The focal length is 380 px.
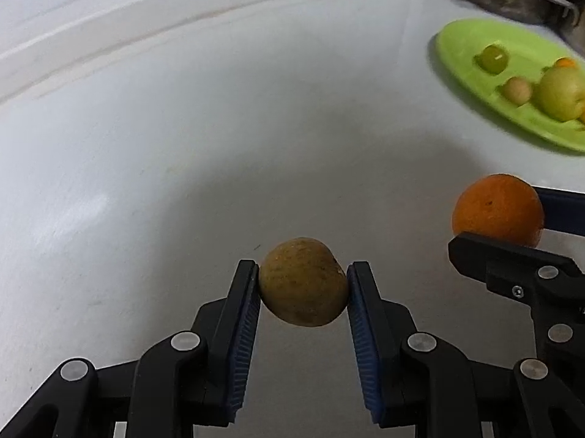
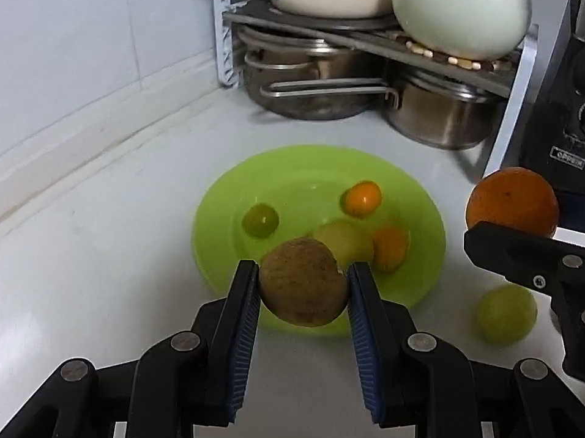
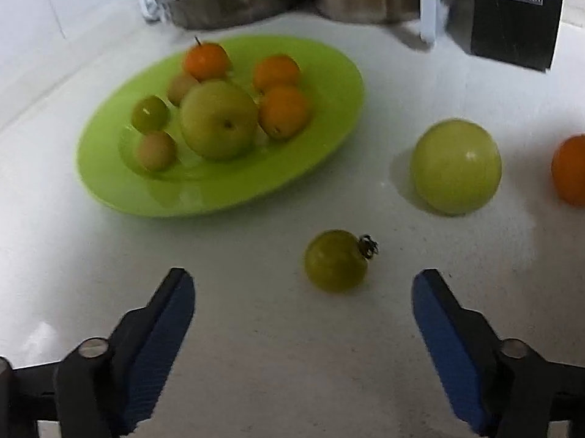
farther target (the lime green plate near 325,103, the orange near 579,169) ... The lime green plate
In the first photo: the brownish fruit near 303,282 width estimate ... 1.0 inches
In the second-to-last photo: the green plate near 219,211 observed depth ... 13.4 inches
